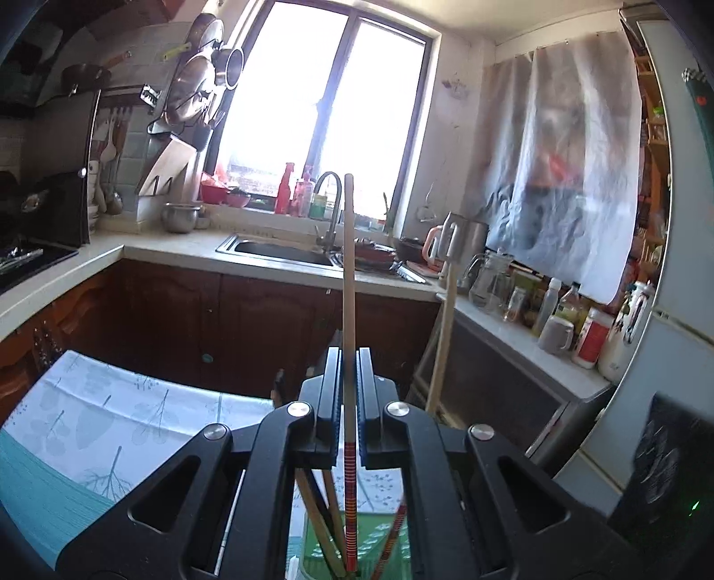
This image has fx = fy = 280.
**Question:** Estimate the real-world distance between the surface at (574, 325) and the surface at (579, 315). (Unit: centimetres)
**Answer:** 3.8

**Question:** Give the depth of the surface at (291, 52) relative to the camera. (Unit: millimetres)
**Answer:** 1140

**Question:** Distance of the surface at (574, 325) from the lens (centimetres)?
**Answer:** 60.3

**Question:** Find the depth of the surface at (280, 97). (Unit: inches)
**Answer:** 48.1

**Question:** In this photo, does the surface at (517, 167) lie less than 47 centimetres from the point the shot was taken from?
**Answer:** No.

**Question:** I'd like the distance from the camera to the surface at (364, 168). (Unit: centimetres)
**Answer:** 145.6

